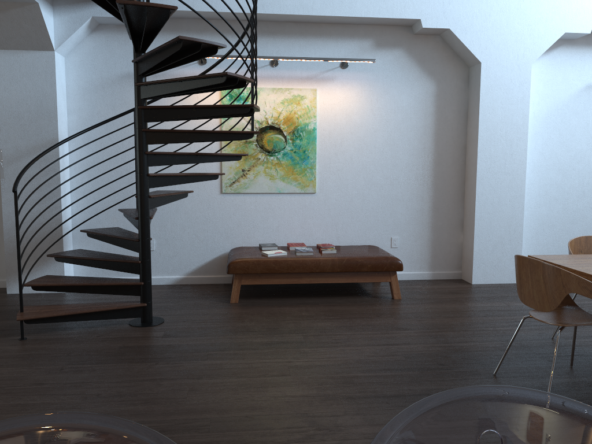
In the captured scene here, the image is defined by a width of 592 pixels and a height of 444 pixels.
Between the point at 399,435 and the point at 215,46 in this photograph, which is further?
the point at 215,46

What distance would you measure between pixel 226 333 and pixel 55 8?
3.78 metres

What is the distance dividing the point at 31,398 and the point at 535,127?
5.93 metres

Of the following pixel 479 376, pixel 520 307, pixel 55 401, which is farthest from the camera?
pixel 520 307

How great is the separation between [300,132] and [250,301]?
205 centimetres

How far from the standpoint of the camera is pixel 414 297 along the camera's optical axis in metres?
5.41

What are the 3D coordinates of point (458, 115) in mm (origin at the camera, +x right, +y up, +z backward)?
(1935, 1266, -6117)

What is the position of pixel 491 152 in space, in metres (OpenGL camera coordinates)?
(2.25, 0.79, -5.89)

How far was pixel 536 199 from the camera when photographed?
249 inches

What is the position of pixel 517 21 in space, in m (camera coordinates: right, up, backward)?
(2.49, 2.25, -5.77)

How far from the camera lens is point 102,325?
173 inches

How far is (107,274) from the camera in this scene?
5877 mm

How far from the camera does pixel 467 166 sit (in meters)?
6.13

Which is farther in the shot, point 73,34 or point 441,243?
point 441,243

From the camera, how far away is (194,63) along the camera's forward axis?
18.8 ft

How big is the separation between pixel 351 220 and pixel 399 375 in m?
2.93

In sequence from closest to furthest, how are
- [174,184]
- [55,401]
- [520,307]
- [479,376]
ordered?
[55,401] < [479,376] < [174,184] < [520,307]

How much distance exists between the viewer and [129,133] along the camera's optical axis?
5736 mm

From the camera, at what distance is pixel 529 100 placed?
588cm

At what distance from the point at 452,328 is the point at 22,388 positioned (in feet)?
10.7

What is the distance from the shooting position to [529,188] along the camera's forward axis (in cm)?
631

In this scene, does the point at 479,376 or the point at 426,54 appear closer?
the point at 479,376

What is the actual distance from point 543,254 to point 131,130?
519 centimetres
